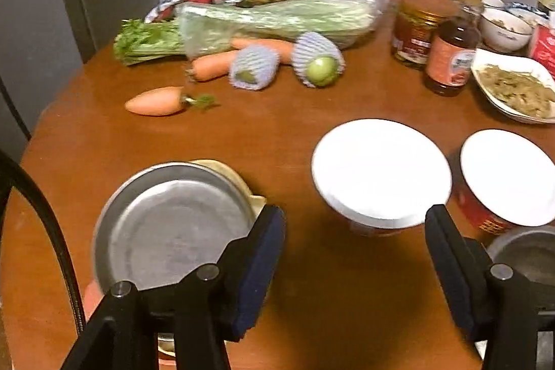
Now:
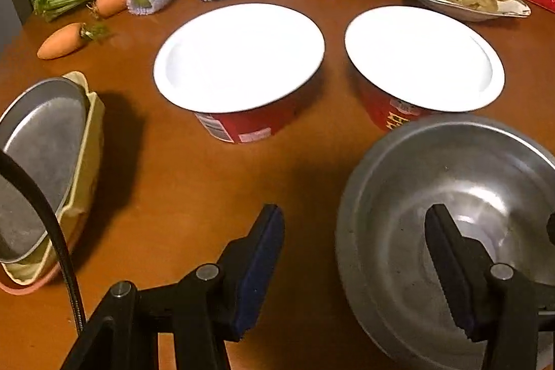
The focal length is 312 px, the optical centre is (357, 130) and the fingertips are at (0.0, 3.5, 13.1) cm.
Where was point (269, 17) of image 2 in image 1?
[397, 136]
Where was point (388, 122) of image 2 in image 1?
[482, 225]
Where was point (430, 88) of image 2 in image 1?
[516, 205]
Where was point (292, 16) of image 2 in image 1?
[417, 139]
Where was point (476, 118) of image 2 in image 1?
[545, 227]
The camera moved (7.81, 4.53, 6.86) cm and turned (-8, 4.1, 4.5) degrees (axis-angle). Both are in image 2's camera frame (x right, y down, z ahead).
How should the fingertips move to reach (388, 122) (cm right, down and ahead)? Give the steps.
In image 1: (482, 225)
Lens distortion: too large to triangulate
Depth by eye ≈ 20.3 cm
Right of the camera = (x - centre x) · depth / focal length = (388 - 357) · 20.3 / 312 = 2.0 cm
Down from the camera = (y - centre y) · depth / focal length = (122 - 130) · 20.3 / 312 = -0.5 cm
From the fingertips = (right, down, depth) - fingertips = (2.0, -0.5, 20.3) - (0.0, 3.5, 13.1) = (2.0, -4.0, 7.2) cm
If I closed now, would that point be between the fingertips? no
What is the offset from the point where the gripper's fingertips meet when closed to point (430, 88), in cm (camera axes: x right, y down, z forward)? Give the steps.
In image 1: (516, 205)
Lens distortion: too large to triangulate
Depth by eye ≈ 18.0 cm
Right of the camera = (x - centre x) · depth / focal length = (430 - 357) · 18.0 / 312 = 4.2 cm
Down from the camera = (y - centre y) · depth / focal length = (88 - 130) · 18.0 / 312 = -2.4 cm
From the fingertips = (right, down, depth) - fingertips = (4.2, -2.4, 18.0) - (0.0, 3.5, 13.1) = (4.2, -5.9, 4.9) cm
If I closed now, would that point be between the fingertips? no
